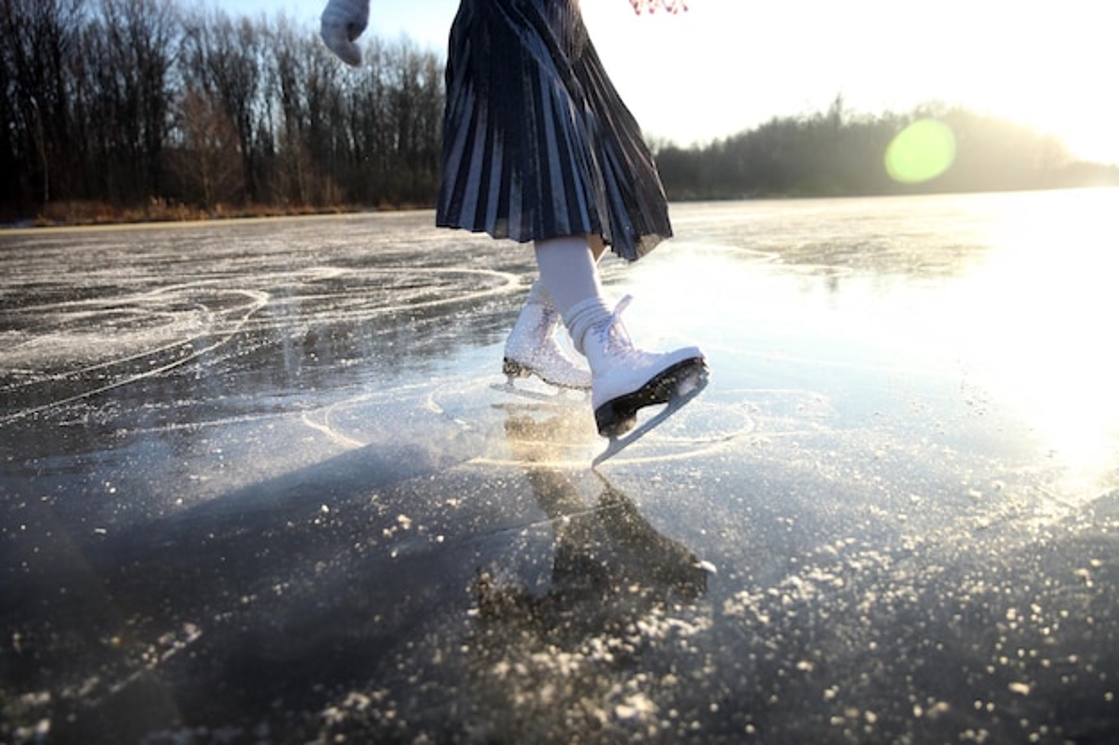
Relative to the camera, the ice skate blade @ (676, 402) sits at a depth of 202.8 cm.
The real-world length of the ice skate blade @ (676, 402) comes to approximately 26.6 cm.
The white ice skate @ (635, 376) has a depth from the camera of 200.1 cm.
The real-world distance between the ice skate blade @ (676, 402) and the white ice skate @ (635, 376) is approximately 9.3 cm.
